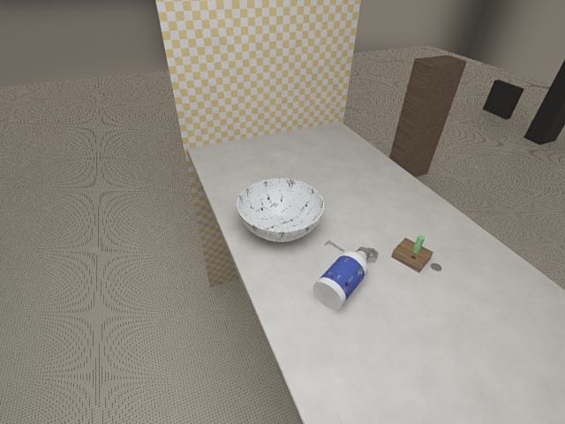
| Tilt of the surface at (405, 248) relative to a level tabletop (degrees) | 0° |
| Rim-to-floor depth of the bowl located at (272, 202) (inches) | 3.2 in |
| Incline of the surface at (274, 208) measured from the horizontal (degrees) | 41° |
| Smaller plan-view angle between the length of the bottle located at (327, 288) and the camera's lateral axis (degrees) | 51° |
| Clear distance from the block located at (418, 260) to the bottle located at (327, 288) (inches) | 2.7 in |
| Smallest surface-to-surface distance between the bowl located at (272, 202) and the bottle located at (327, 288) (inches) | 3.5 in |
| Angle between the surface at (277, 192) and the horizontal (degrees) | 60° |
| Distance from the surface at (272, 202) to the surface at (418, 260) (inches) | 15.3 in |
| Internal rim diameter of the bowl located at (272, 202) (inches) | 8.1 in |
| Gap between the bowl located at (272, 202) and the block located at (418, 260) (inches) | 7.3 in |
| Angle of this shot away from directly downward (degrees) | 51° |
